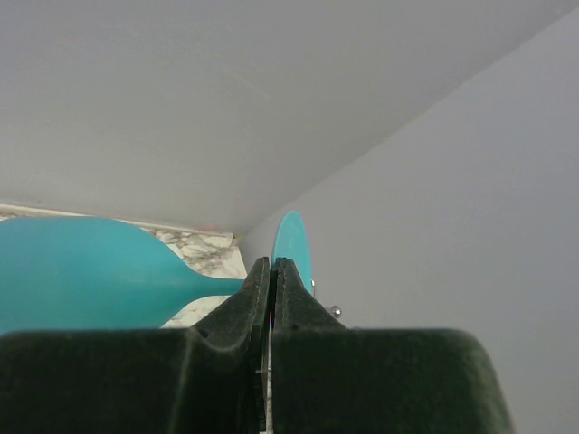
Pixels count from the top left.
Operator: What's the range from the camera to point (26, 197)? Answer in cm. Number only.
Robot: 43.5
Operator: Quick one: depth of point (556, 372)? Answer in cm. Number only.
Robot: 43.5
Operator: Guess how far point (92, 89) is from the lens. Answer in cm. Number only.
Robot: 34.3
